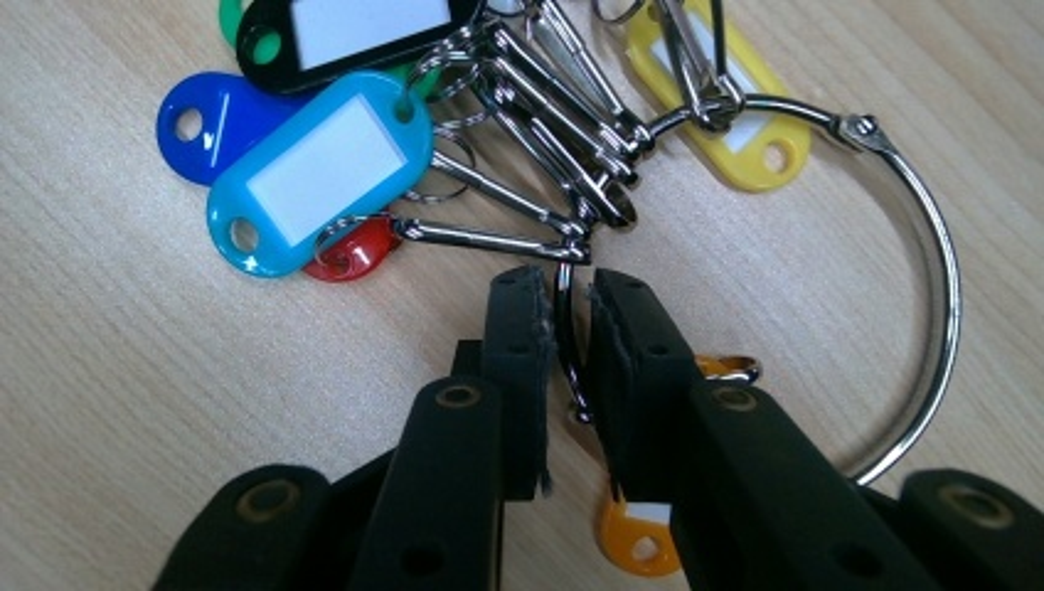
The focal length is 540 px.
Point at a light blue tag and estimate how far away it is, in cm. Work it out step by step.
Location: (321, 173)
Endpoints: (218, 251), (419, 100)
Span in the image = √((419 − 218)² + (251 − 100)²) = 251 px
Actual span ≈ 4.7 cm
Distance from the camera = focal length × actual span ÷ span in the image = 540 × 4.7 ÷ 251 = 10.1 cm
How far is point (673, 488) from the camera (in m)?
0.076
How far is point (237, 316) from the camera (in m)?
0.106
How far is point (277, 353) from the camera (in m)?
0.106
